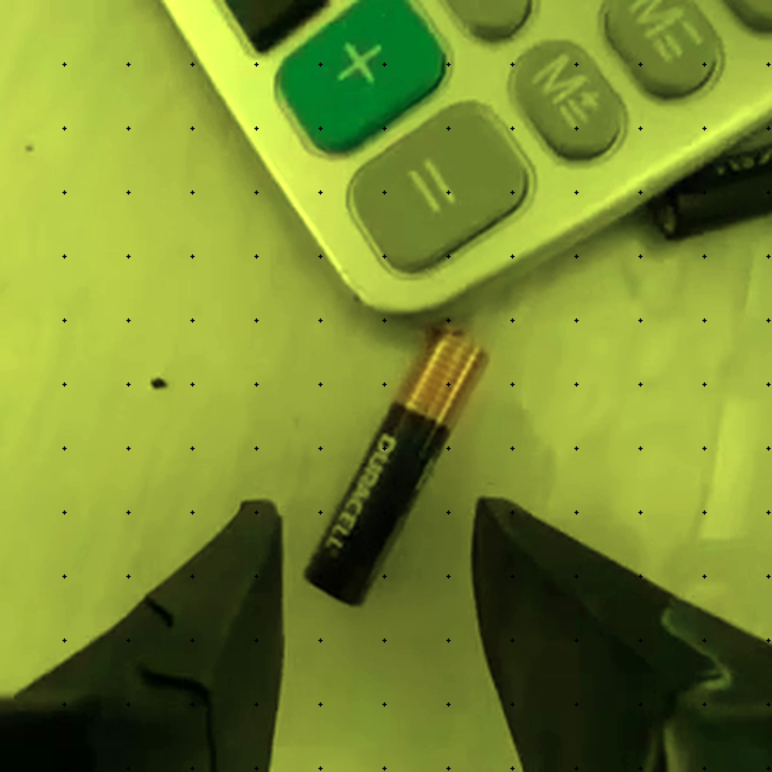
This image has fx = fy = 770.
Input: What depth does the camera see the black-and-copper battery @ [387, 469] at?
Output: 114mm
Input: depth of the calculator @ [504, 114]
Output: 108mm
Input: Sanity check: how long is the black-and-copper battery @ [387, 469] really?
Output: 44mm
